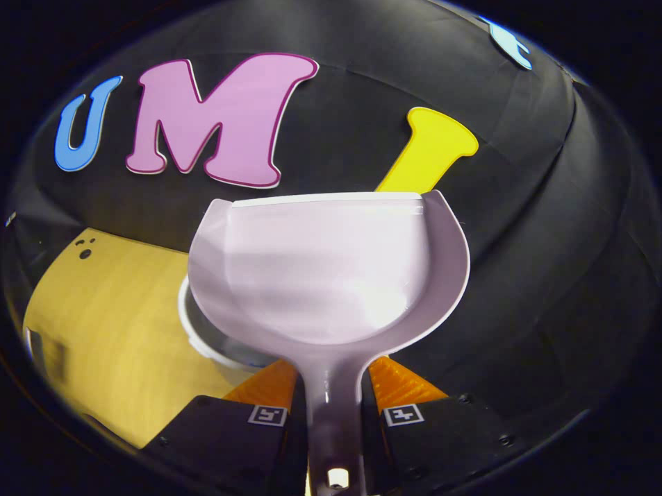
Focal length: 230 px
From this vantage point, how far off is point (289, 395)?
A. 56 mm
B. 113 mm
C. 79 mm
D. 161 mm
C.
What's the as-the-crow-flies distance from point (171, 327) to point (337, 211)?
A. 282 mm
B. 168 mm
A.
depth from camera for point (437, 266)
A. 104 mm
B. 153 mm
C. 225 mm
B.
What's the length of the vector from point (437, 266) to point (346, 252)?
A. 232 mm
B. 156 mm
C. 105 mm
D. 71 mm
D.
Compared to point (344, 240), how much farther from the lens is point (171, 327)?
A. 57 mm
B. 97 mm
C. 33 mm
A.
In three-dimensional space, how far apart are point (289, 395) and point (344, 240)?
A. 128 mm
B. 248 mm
A.
